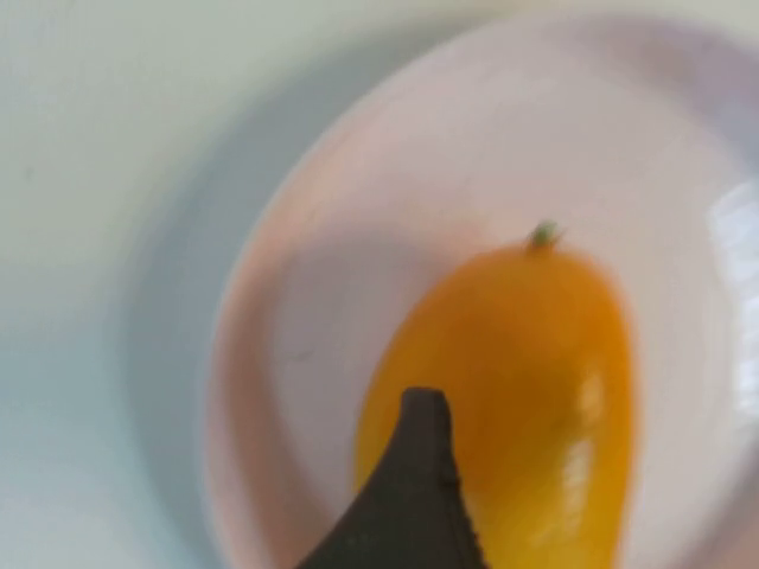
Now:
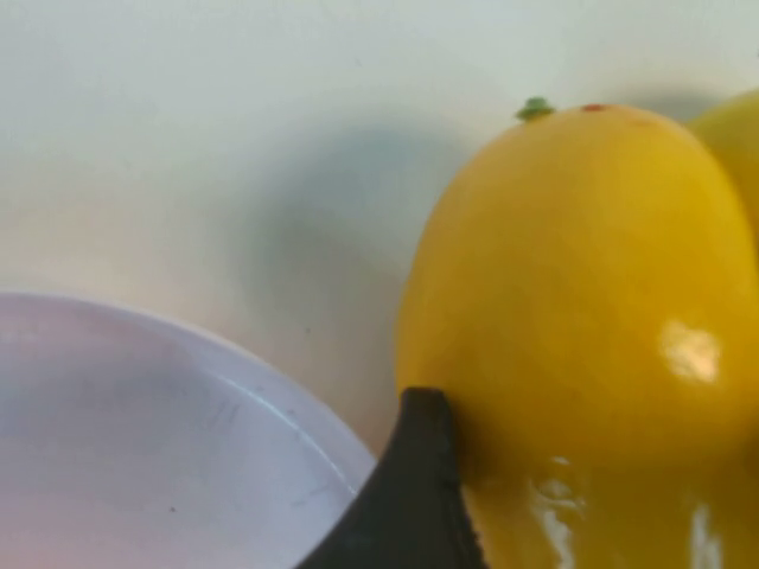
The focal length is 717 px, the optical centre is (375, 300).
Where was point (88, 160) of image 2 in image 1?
out of view
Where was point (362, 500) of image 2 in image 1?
on the gripper
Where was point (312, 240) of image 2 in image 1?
out of view
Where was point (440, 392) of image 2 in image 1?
on the gripper
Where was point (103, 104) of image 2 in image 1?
out of view
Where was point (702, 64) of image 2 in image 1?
out of view
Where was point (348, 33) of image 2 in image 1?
out of view
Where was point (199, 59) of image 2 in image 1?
out of view
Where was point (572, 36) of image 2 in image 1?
out of view
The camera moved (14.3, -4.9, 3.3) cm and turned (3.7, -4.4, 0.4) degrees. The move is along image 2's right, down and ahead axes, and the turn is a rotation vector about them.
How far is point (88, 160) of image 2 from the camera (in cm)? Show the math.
In image 1: out of view, so can't triangulate
Estimated depth ≈ 15.8 cm
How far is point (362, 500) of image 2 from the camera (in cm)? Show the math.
In image 1: it moves with the camera, so can't triangulate
Estimated depth ≈ 8.0 cm
